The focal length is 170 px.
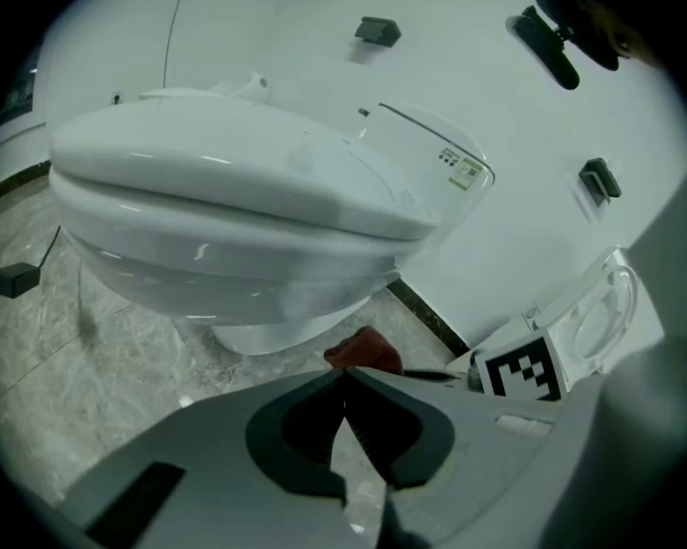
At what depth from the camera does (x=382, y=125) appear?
0.38 meters

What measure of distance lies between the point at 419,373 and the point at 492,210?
0.72m

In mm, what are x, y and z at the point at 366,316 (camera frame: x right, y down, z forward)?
(92, 171, 681)

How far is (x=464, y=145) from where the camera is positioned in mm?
302

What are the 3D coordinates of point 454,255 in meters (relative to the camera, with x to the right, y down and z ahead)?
(0.490, -0.088, 0.678)

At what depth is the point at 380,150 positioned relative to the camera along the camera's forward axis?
394 millimetres

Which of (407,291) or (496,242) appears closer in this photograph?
(496,242)

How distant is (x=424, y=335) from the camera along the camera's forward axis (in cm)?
79.4

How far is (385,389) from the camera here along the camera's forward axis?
7.3 cm

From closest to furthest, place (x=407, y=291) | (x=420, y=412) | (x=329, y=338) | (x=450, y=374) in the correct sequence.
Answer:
(x=420, y=412) → (x=450, y=374) → (x=329, y=338) → (x=407, y=291)

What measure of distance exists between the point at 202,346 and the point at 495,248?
3.470ft

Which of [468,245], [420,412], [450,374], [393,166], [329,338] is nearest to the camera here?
[420,412]

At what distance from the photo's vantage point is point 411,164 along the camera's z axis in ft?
1.21

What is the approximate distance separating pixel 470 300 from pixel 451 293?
10.1 cm

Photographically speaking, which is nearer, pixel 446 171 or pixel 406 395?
pixel 406 395

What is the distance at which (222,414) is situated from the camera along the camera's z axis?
0.05m

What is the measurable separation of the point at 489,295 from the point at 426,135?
0.72m

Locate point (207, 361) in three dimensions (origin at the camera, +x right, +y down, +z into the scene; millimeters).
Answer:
(-321, 202, 311)

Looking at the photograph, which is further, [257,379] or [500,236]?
[500,236]

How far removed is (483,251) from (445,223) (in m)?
0.45

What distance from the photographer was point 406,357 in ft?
2.08

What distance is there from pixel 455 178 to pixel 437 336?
0.80 metres

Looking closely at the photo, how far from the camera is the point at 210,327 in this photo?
0.36 metres
